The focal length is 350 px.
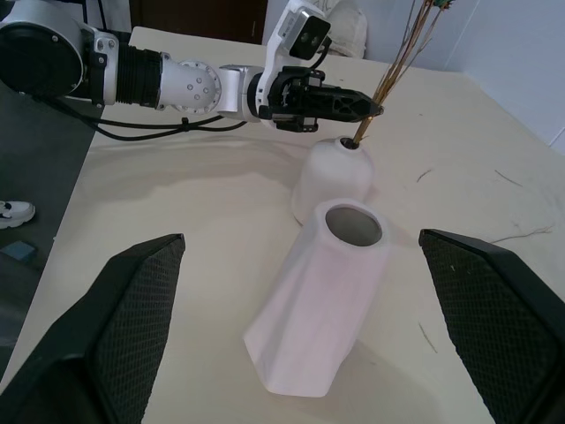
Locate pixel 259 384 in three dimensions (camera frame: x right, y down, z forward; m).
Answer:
(-0.013, 0.124, 0.247)

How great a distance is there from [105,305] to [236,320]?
8.99 inches

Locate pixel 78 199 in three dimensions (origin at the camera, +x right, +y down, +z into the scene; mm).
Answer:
(-200, -12, 346)

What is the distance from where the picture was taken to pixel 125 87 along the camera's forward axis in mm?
333

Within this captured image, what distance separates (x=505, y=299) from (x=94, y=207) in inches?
14.06

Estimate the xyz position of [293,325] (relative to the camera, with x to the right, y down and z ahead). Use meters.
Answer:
(0.009, 0.066, 0.203)

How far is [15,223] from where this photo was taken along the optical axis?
1.133 metres

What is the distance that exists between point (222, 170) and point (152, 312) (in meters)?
0.352

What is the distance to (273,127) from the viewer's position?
0.379m

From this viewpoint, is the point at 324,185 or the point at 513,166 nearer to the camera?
the point at 324,185

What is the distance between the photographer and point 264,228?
1.196 feet

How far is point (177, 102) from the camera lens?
1.194 feet

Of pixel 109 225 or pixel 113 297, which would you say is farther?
pixel 109 225

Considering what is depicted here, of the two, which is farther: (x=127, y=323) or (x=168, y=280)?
(x=168, y=280)

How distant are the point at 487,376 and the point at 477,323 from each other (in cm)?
1.1

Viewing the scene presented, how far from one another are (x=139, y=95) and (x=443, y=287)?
339 mm

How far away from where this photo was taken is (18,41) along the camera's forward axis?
264mm

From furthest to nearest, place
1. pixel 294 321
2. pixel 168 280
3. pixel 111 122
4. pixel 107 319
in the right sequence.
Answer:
pixel 111 122 → pixel 294 321 → pixel 168 280 → pixel 107 319

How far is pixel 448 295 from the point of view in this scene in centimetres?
8.9

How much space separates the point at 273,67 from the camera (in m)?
0.344

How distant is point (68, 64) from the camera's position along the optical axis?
0.942 feet

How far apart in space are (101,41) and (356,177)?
25.9cm

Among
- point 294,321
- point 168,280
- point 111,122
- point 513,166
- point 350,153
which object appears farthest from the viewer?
point 513,166
